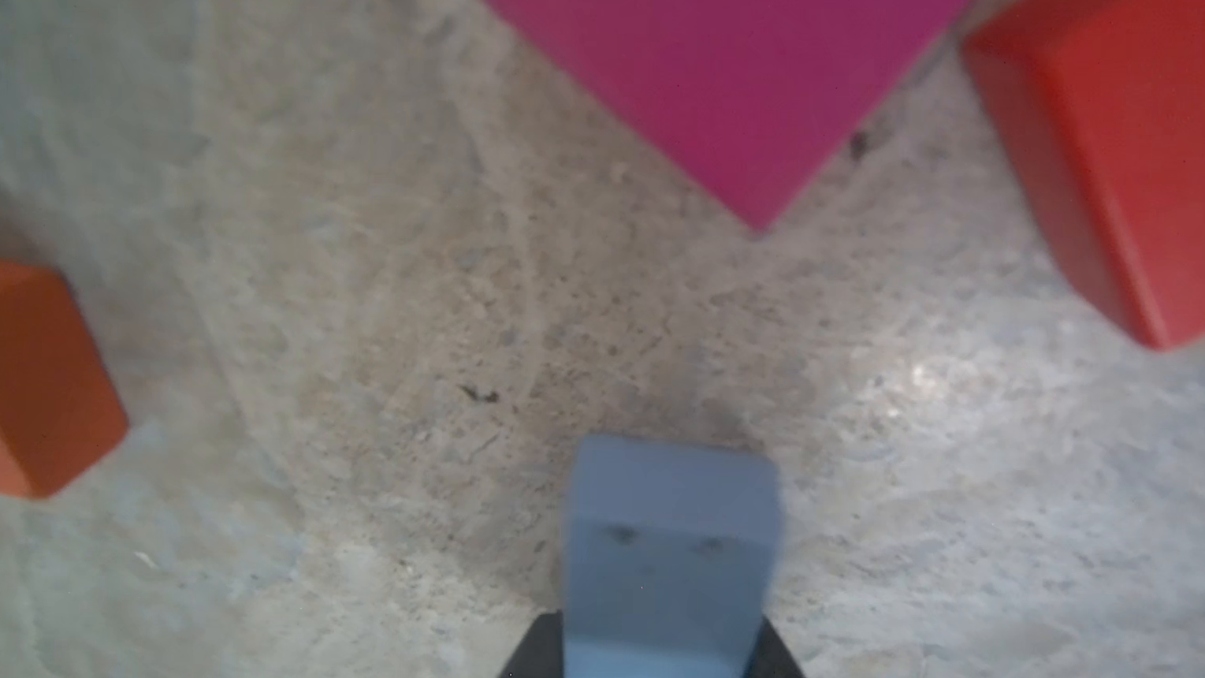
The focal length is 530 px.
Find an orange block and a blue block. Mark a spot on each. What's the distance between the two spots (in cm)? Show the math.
Orange block: pixel (18, 408), depth ≈ 7.3 cm
Blue block: pixel (675, 513), depth ≈ 6.9 cm
Offset across the image ≈ 9.1 cm
Depth offset = 7.3 - 6.9 = 0.4 cm
Total distance = √(offset across the image² + depth offset²) = √(9.1² + 0.4²) = 9.1 cm
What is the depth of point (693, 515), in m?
0.069
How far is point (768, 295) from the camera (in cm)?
6.7
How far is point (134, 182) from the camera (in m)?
0.068
